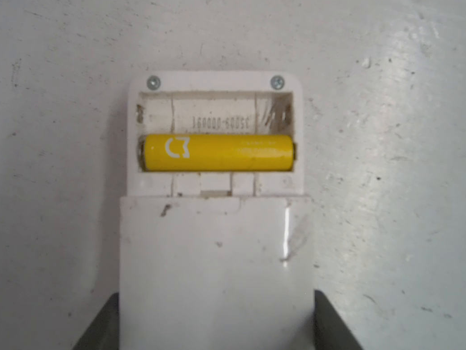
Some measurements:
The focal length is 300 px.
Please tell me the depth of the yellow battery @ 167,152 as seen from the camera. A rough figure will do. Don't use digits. Ninety-five millimetres.
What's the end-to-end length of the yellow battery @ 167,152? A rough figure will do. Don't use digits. Forty-eight millimetres.
